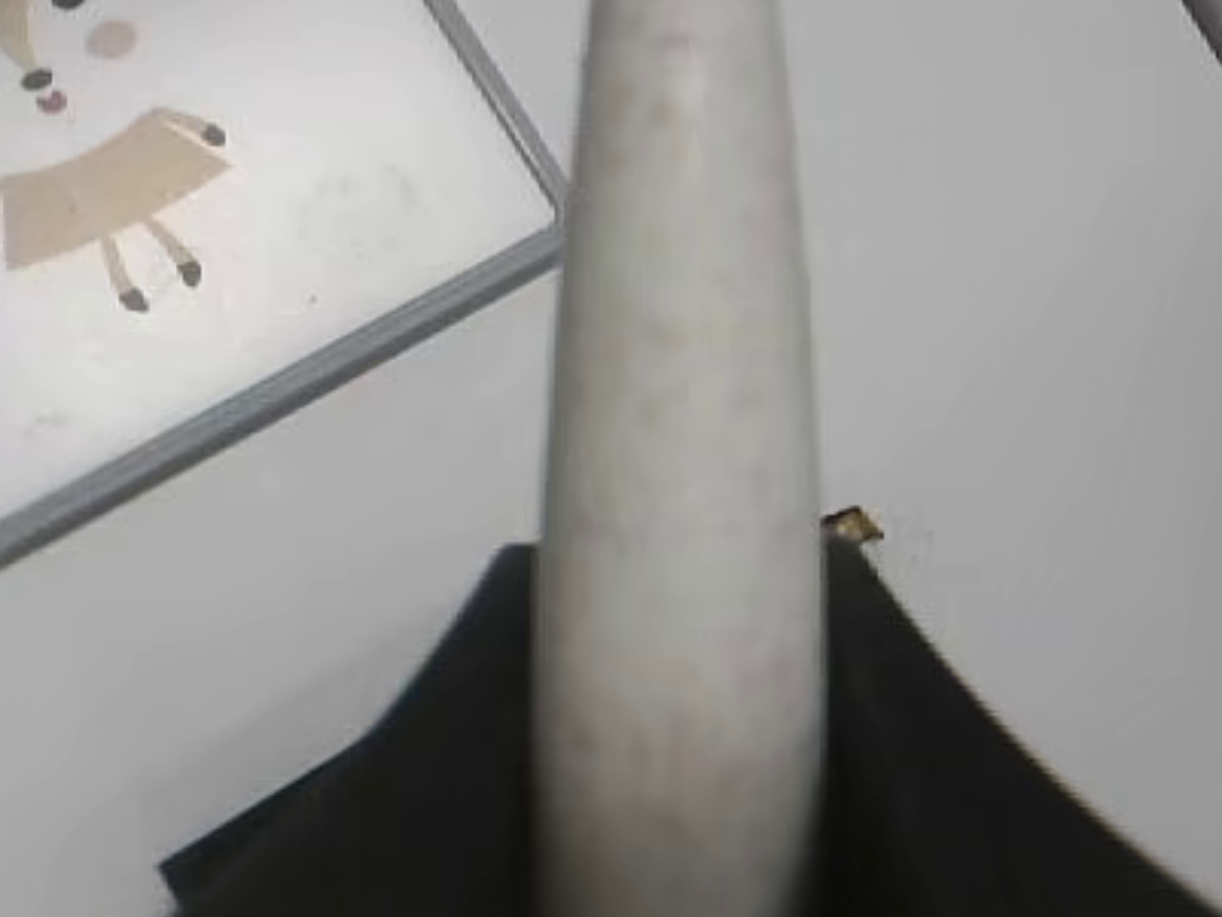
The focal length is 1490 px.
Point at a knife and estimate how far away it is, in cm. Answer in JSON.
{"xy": [678, 199], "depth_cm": 10.2}
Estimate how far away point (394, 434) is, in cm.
40.7
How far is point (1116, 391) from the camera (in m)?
0.464
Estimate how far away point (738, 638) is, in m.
0.092
